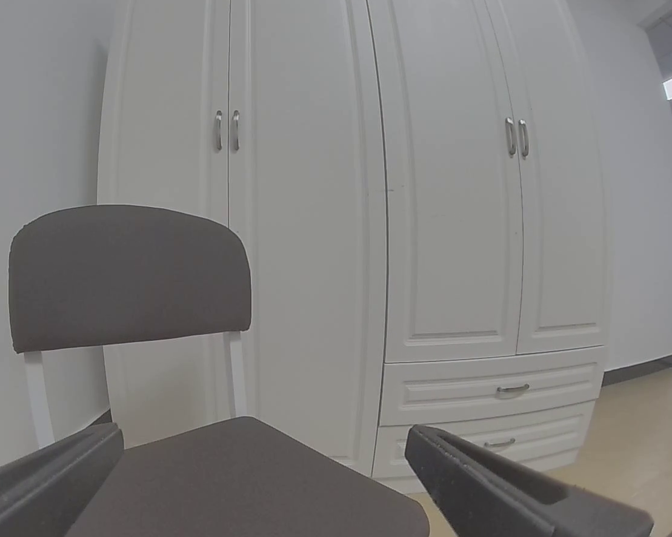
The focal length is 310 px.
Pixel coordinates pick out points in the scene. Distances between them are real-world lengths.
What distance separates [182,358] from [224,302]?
1.255 feet

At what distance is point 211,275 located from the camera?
0.486 m

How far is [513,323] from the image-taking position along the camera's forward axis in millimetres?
850

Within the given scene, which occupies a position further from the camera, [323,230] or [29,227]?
[323,230]

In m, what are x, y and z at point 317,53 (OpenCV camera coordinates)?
(-0.025, -0.582, 0.758)

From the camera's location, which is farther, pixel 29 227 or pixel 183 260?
pixel 183 260

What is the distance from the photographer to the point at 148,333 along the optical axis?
1.283 ft

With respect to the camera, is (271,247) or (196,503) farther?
(271,247)

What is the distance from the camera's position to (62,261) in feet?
1.003

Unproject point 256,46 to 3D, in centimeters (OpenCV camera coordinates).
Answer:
(-19.1, -61.7, 73.8)

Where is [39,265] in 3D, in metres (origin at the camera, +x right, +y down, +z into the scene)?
(-0.368, -0.006, 0.282)

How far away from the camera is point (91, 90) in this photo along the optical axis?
85.8 centimetres

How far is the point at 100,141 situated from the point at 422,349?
1.072 m

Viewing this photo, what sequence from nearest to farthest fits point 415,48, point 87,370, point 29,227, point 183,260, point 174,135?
point 29,227, point 183,260, point 174,135, point 415,48, point 87,370

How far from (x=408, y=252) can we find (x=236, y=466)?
622 mm

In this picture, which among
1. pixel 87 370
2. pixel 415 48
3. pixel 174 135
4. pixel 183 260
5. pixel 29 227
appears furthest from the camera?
pixel 87 370

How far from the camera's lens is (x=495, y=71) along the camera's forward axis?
2.673 feet

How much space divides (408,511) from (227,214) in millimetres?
709

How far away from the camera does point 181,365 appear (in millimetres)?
752

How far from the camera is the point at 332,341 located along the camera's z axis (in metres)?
0.796

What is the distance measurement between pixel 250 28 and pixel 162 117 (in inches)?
14.16

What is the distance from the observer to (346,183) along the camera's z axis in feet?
2.564

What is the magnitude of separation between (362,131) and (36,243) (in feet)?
2.430
